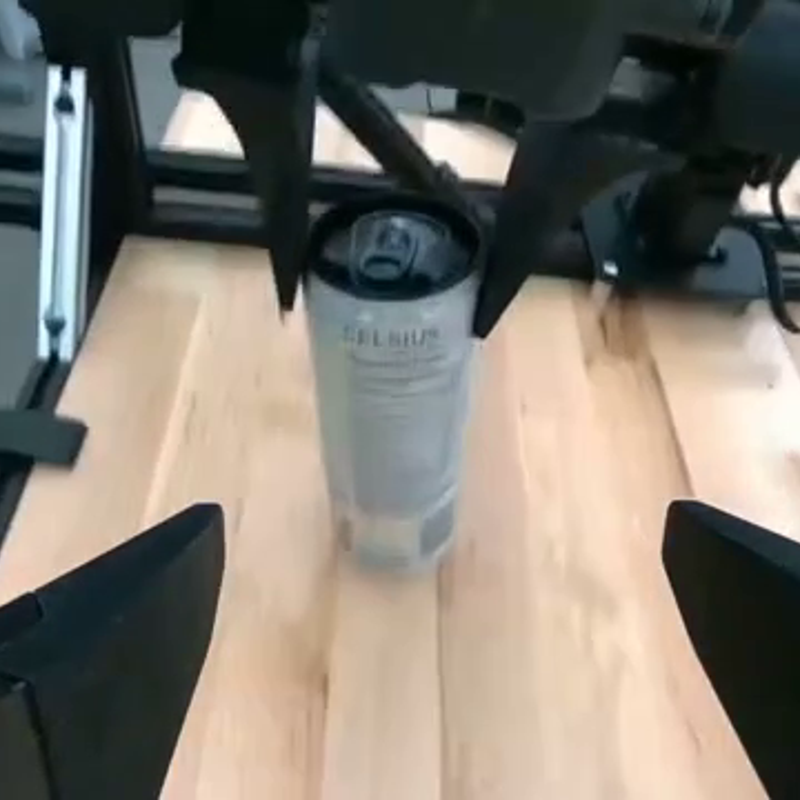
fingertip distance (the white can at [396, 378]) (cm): 11.6
